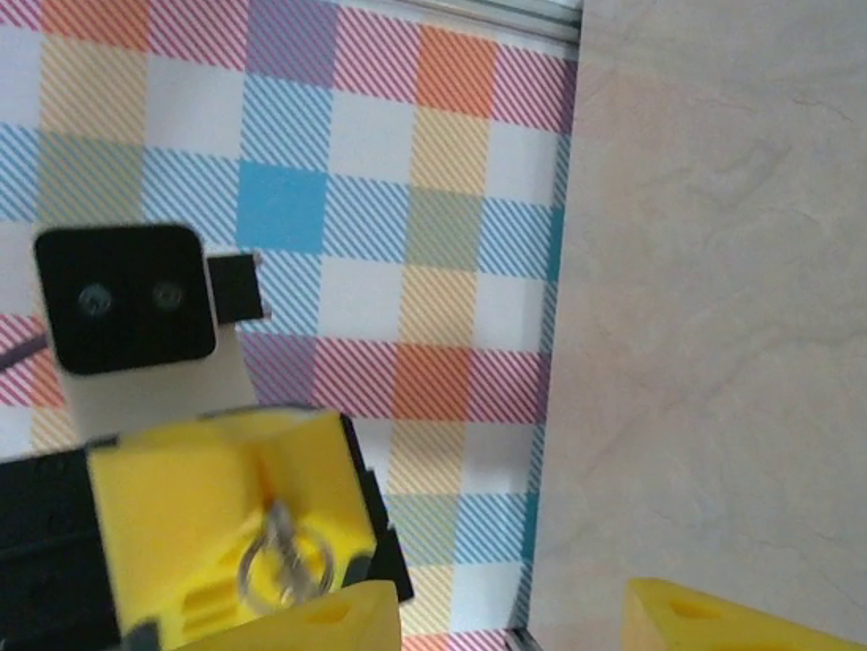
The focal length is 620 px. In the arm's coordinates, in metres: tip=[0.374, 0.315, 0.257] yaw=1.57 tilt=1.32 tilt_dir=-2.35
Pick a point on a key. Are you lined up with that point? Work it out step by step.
Key: at (280, 530)
Where the gripper would land if it went straight down: right of the picture
Offset right in the picture ≈ -0.024 m
Offset up in the picture ≈ 0.012 m
Picture right, in the arm's axes = (cos(yaw), sin(yaw)) = (cos(1.57), sin(1.57)) = (0.001, 1.000)
Picture up, in the arm's axes = (-sin(yaw), cos(yaw)) = (-1.000, 0.001)
Move = offset right × picture right + offset up × picture up = -0.024 × (0.001, 1.000) + 0.012 × (-1.000, 0.001) = (-0.012, -0.024) m
New position = tip + move = (0.374, 0.315) + (-0.012, -0.024) = (0.362, 0.291) m
Distance to move = √((-0.012)² + (-0.024)²) = 0.027 m
Lined up (within 0.02 m)? 0.027 ≥ 0.02, so no
